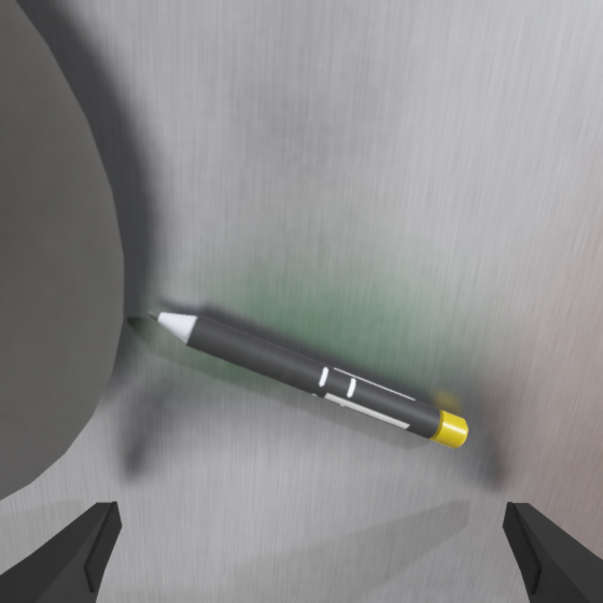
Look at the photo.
To bring the fingertips to the pen, the gripper must move 0.0 inches to the right, 1.7 inches up and 0.1 inches forward.
From the lens, the spot at pixel 151,213 is about 4.9 inches away.
According to the wrist camera, the spot at pixel 151,213 sits relative to the claw's center line at 3.2 inches up.
